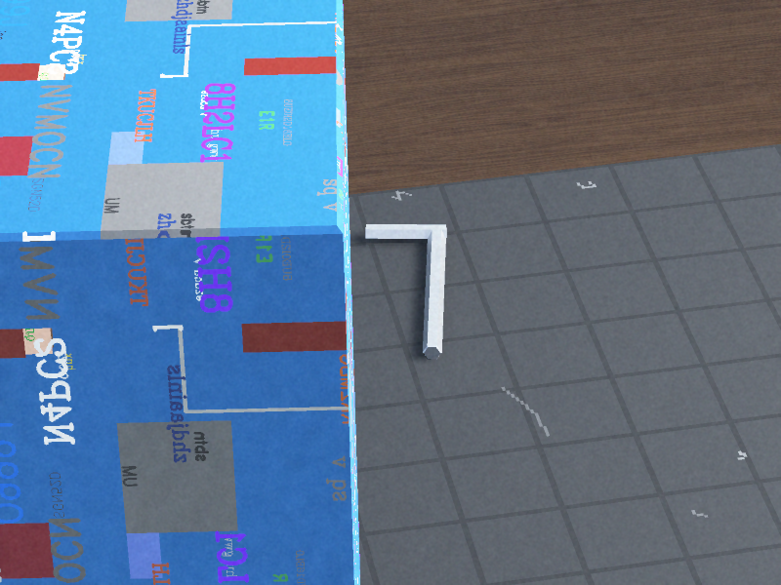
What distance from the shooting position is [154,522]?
0.411 meters

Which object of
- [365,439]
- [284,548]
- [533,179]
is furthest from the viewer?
[533,179]

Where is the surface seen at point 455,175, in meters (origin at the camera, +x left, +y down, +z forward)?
(-0.047, -0.085, 2.149)

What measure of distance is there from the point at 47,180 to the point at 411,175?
175.7 centimetres

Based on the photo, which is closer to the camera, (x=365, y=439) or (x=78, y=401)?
(x=78, y=401)

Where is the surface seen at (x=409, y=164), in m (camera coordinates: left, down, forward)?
(-0.014, -0.093, 2.162)

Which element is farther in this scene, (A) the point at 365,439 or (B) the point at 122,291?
(A) the point at 365,439

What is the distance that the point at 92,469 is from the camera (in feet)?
1.331

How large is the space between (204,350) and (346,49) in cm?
191.5

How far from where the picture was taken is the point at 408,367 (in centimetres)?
67.1

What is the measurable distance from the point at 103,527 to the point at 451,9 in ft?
6.414

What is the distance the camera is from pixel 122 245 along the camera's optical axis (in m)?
0.385

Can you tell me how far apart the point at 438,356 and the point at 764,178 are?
11.0cm

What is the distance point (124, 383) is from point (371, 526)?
23.3cm

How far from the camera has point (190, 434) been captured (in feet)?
1.320

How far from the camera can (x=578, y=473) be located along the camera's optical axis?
63.9 cm

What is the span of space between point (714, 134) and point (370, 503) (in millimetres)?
1584

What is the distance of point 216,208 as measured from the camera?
38.8cm

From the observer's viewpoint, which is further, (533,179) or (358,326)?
(533,179)

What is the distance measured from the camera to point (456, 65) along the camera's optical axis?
7.466 feet

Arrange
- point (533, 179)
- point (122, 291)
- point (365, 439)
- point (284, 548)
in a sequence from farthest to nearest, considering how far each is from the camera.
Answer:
point (533, 179) → point (365, 439) → point (284, 548) → point (122, 291)

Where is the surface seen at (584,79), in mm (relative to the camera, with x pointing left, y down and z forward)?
(-147, -162, 2256)

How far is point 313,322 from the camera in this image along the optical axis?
1.286ft
